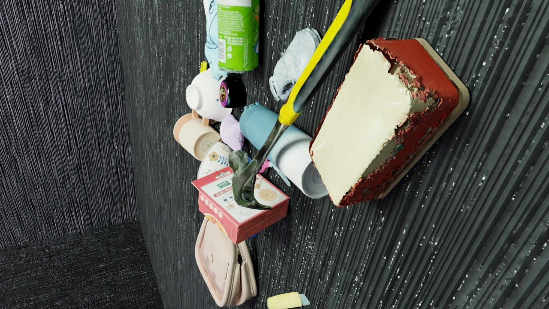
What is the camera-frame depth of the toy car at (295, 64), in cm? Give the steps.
Opposite edges: (314, 28), (274, 97)
Physical span across the view ≈ 10.8 cm
Span in the image = √((314 − 274)² + (97 − 28)²) = 80 px
Focal length ≈ 390 px
Depth = focal length × physical span ÷ span in the image = 390 × 10.8 ÷ 80 = 52.6 cm
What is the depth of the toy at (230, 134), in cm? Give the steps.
Opposite edges: (228, 114), (240, 150)
Physical span across the view ≈ 7.7 cm
Span in the image = √((240 − 228)² + (150 − 114)²) = 38 px
Depth = focal length × physical span ÷ span in the image = 390 × 7.7 ÷ 38 = 79.0 cm
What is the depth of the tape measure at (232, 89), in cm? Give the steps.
Opposite edges: (232, 73), (232, 108)
Physical span across the view ≈ 6.7 cm
Span in the image = 108 − 73 = 35 px
Depth = focal length × physical span ÷ span in the image = 390 × 6.7 ÷ 35 = 74.7 cm
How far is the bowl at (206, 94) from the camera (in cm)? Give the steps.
Opposite edges: (194, 78), (230, 113)
Physical span across the view ≈ 10.7 cm
Span in the image = √((230 − 194)² + (113 − 78)²) = 50 px
Depth = focal length × physical span ÷ span in the image = 390 × 10.7 ÷ 50 = 83.5 cm
